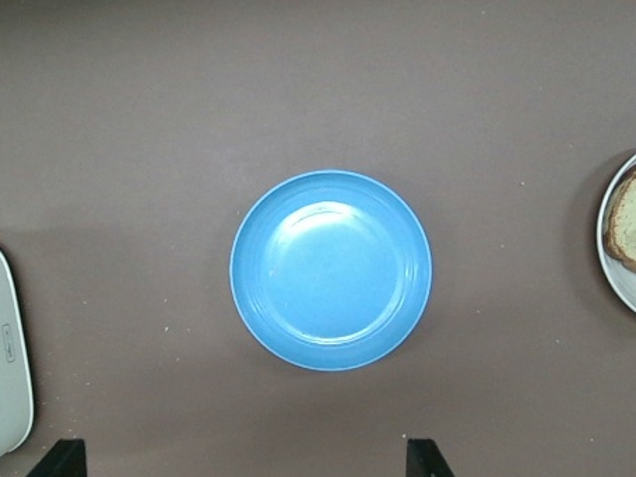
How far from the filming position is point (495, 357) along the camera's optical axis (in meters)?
0.567

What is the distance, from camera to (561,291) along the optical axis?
568mm

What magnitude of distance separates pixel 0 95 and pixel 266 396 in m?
0.422

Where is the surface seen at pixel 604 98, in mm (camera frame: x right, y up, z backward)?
(290, 142, -568)

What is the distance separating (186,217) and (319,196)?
5.49 inches

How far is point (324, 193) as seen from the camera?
0.546 meters

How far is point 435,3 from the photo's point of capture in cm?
56.2

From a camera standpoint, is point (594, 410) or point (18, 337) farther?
point (594, 410)

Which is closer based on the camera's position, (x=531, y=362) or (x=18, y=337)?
(x=18, y=337)

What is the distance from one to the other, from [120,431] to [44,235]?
222mm

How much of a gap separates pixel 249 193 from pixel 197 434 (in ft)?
0.846

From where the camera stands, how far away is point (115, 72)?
553mm

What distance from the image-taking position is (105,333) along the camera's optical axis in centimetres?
55.4

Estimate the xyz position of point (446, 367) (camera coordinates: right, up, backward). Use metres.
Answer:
(0.132, -0.133, -0.565)

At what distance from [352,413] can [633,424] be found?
0.288 m

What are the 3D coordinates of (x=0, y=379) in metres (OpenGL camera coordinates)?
(-0.299, -0.133, -0.486)

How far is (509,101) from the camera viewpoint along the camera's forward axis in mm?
565

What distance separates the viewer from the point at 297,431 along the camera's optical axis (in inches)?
22.09

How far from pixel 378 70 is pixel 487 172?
153 millimetres

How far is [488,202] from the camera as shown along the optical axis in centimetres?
56.5
